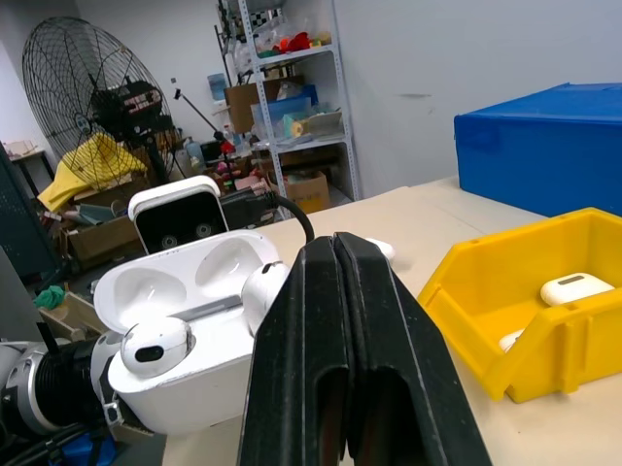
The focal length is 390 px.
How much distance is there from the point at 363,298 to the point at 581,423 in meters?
0.277

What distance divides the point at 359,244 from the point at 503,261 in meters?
0.316

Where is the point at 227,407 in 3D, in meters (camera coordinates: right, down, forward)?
(-0.025, 0.055, 0.118)

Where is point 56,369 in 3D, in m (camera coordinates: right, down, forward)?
(-0.174, 0.095, 0.262)

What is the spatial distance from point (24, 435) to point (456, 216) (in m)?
0.571

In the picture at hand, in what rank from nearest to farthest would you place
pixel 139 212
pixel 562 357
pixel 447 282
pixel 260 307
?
pixel 260 307, pixel 139 212, pixel 562 357, pixel 447 282

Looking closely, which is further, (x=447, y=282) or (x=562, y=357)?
(x=447, y=282)

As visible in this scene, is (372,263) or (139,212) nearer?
(372,263)

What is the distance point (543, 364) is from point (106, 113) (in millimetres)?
1329

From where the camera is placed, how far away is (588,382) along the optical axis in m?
0.273

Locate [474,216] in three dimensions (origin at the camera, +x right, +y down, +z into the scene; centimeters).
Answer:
(25.7, -2.4, 58.5)

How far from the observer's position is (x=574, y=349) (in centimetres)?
24.9

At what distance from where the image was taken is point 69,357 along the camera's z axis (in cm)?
26.6

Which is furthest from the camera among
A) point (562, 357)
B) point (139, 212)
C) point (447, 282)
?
point (447, 282)

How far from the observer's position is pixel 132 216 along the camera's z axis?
190mm

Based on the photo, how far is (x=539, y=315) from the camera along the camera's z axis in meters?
0.243

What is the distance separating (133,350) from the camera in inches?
4.09

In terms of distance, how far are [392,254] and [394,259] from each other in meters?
0.036

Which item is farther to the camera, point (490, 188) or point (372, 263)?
point (490, 188)

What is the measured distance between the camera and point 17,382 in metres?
0.259

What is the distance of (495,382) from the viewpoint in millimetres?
252

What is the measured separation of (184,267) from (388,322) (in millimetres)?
78

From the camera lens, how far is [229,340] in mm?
114
